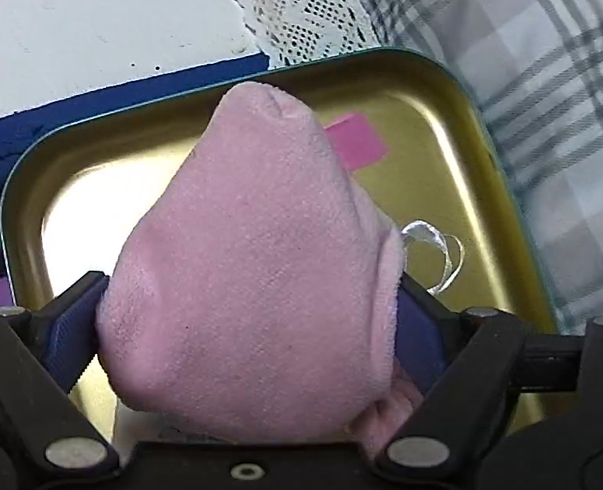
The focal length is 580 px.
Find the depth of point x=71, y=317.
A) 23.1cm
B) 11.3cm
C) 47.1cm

B

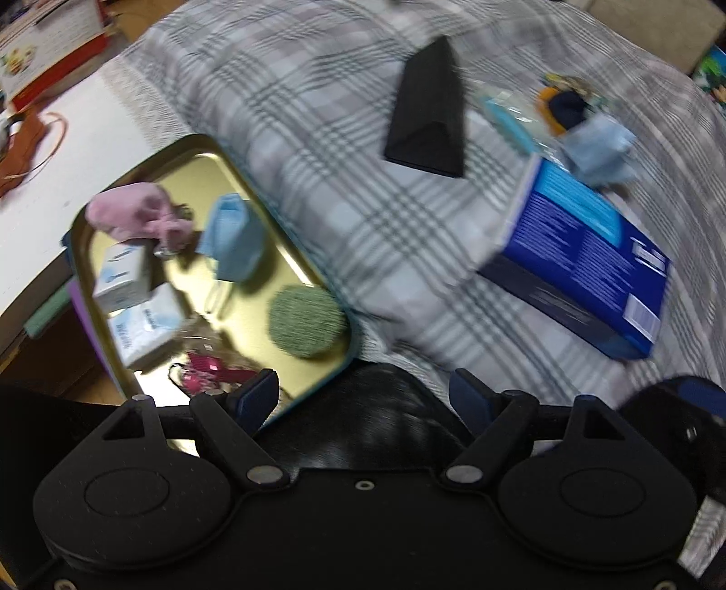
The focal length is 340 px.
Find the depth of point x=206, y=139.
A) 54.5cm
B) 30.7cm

B

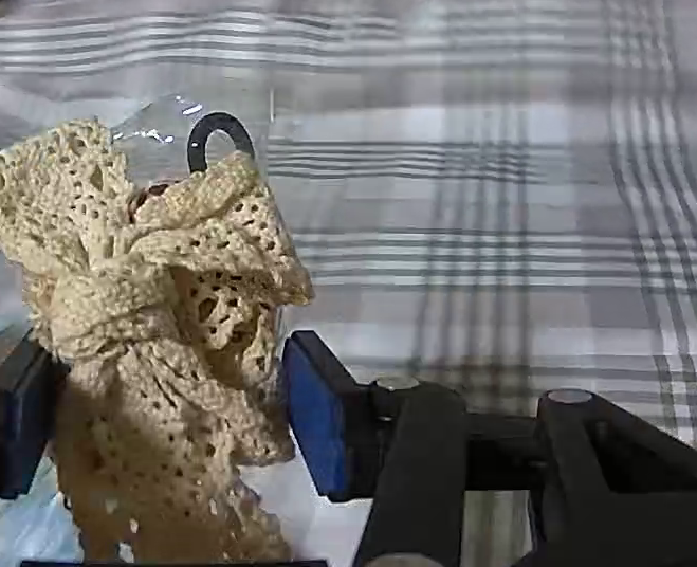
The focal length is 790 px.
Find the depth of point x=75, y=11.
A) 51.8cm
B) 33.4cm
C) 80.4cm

A

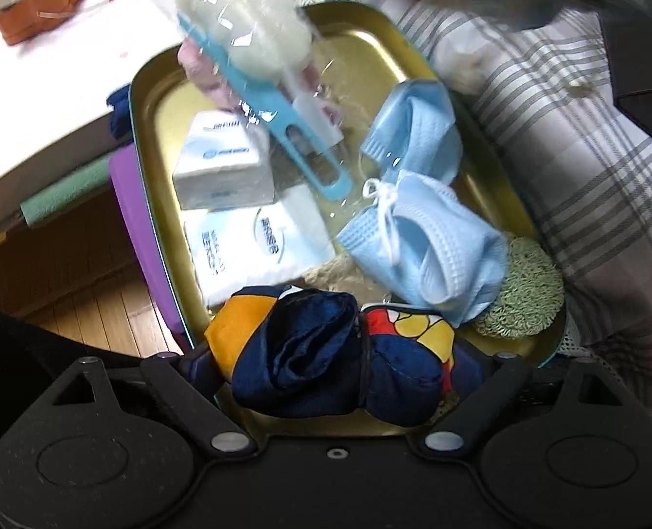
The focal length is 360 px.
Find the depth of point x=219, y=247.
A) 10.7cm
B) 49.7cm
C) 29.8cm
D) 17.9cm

D

